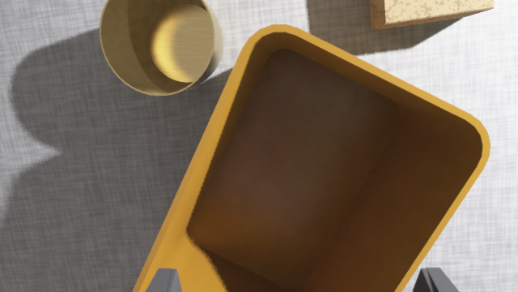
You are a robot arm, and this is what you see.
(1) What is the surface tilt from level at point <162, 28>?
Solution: 0 deg
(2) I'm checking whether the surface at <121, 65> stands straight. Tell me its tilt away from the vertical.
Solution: 2 deg
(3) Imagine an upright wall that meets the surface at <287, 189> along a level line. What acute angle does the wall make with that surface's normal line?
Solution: 0 deg
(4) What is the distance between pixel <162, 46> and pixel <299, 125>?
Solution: 12 centimeters
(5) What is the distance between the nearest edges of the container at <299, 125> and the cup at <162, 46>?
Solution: 2 centimeters
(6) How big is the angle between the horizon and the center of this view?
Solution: 77 deg
